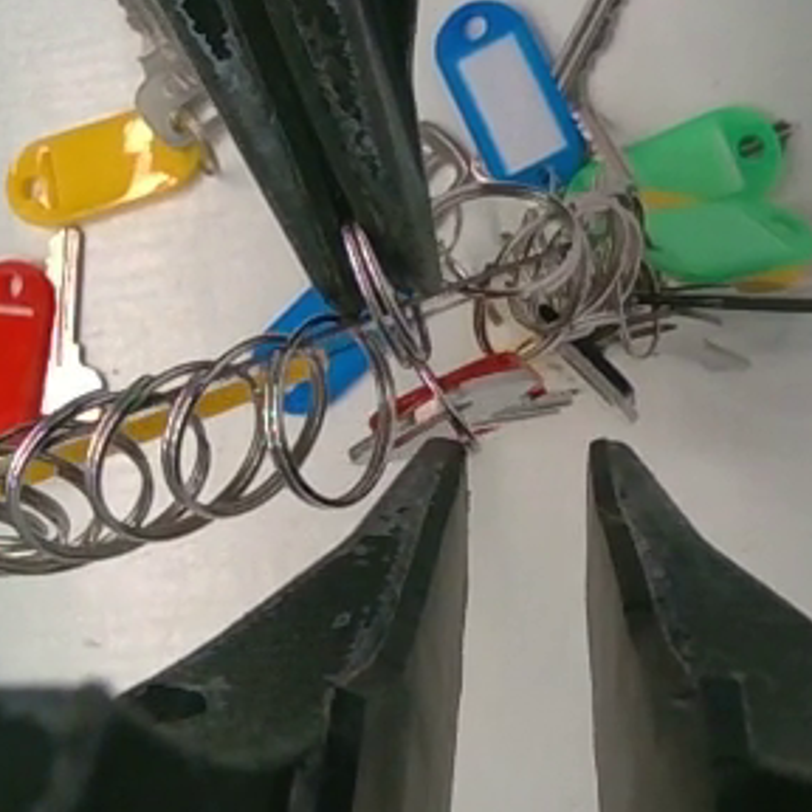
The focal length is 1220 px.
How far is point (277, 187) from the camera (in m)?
0.130
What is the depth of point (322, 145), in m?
0.129
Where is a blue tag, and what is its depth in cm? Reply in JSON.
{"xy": [489, 91], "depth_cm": 27.2}
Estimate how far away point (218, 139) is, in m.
0.285
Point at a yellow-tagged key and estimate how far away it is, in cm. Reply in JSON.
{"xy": [94, 170], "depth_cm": 28.4}
